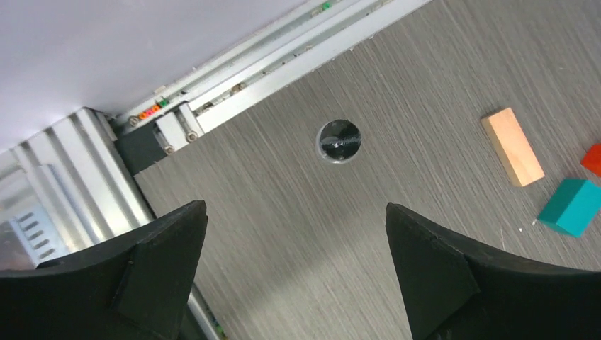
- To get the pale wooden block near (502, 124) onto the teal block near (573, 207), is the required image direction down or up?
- Down
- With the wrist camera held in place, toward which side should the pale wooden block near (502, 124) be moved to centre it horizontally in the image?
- Left
